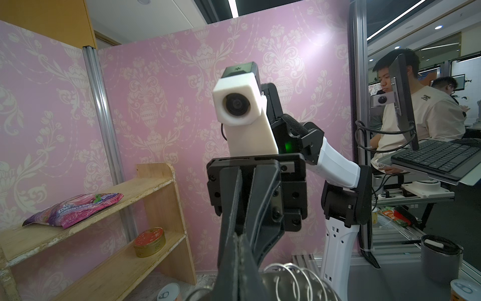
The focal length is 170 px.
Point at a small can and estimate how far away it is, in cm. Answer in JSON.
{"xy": [149, 241], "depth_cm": 57.3}
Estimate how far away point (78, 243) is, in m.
0.59
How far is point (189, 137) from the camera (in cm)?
71.2
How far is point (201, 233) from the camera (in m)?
0.78
